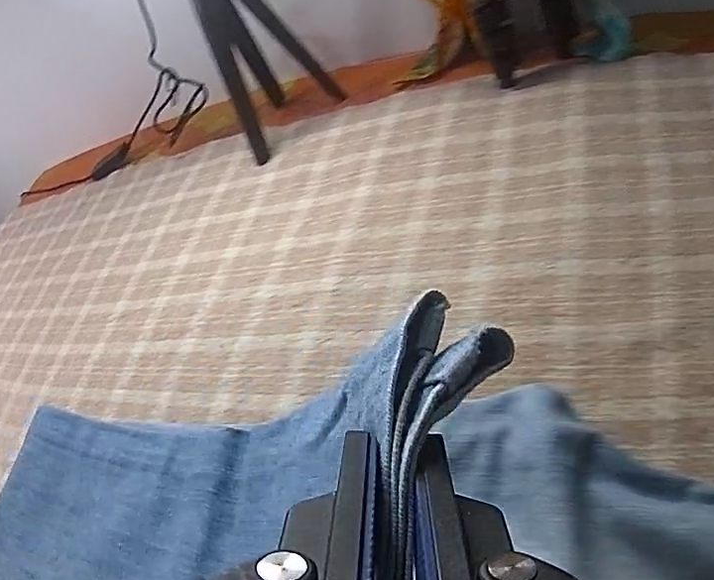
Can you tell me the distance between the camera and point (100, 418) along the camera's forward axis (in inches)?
14.84

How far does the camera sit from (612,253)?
0.283 meters

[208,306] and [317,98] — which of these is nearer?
[208,306]

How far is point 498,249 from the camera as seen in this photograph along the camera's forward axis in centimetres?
31.7

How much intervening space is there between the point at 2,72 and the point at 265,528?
24.77 inches

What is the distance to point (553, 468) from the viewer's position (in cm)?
19.9

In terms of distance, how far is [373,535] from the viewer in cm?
8.8

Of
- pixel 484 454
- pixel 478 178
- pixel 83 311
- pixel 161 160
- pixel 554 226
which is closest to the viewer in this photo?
pixel 484 454

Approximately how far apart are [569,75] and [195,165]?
1.075ft

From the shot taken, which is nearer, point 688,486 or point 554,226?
point 688,486

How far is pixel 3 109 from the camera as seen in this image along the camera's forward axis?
0.668 m

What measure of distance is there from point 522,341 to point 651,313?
6.1 cm

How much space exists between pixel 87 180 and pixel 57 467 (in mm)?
395

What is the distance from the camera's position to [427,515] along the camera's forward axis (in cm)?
9.2

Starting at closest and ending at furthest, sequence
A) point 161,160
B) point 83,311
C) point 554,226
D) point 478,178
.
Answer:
point 554,226 < point 478,178 < point 83,311 < point 161,160

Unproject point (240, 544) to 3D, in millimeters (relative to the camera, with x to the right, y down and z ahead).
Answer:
(-54, 117, 265)

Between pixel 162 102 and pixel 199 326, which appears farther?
pixel 162 102

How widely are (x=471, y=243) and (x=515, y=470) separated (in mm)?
149

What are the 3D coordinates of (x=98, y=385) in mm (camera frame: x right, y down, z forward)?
(-179, 66, 402)

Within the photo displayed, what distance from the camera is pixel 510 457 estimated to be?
8.44 inches

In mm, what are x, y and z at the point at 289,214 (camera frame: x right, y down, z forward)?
(-46, -51, 420)

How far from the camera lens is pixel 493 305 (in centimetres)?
29.6

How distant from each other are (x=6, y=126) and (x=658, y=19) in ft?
2.455
